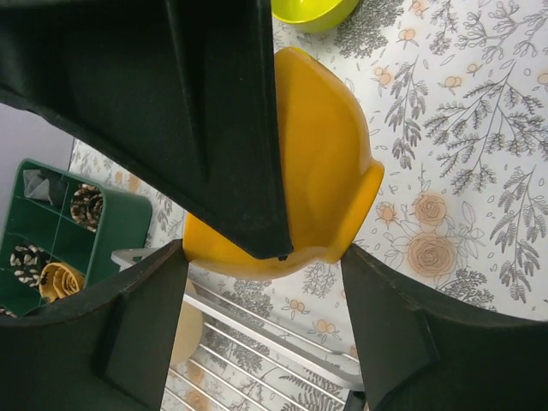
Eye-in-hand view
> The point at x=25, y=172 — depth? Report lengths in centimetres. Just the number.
51.6
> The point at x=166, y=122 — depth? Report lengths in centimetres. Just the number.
9.1
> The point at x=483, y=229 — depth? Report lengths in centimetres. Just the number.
28.4
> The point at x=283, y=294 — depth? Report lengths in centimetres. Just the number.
36.9
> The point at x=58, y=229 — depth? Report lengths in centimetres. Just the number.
47.5
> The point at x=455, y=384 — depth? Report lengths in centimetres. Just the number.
6.1
